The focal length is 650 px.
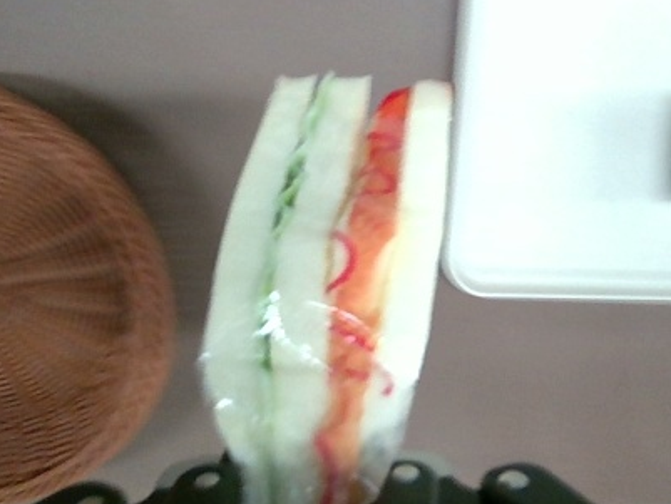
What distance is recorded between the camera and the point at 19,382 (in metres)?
0.489

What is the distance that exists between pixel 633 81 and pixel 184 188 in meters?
0.316

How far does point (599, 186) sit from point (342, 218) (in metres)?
0.357

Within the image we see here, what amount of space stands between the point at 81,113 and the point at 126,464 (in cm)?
26.8

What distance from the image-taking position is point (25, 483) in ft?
1.529

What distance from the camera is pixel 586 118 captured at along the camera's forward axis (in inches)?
16.86

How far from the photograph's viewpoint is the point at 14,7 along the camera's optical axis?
41.8 cm

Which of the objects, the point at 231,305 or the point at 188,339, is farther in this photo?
the point at 188,339

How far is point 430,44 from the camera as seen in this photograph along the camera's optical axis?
0.419 meters

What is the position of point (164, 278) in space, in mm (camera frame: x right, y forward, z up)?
(-105, 415, -16)

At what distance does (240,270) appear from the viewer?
141 mm

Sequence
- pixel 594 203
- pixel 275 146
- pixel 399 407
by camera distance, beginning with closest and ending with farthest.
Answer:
1. pixel 399 407
2. pixel 275 146
3. pixel 594 203

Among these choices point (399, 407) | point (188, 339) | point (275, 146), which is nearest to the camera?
point (399, 407)

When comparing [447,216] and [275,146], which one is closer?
[275,146]

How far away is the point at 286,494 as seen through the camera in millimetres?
121

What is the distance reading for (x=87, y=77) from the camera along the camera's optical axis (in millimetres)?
431

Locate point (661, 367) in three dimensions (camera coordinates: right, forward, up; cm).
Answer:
(25.4, 48.9, -9.0)

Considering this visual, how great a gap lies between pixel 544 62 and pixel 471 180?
9.3 centimetres

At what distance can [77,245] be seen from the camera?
451 mm

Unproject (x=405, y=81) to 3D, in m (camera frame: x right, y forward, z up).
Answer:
(0.047, 0.427, 0.115)

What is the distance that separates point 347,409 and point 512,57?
0.352 metres

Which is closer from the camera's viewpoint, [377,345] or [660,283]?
[377,345]

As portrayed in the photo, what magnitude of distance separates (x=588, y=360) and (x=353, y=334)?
41.4cm
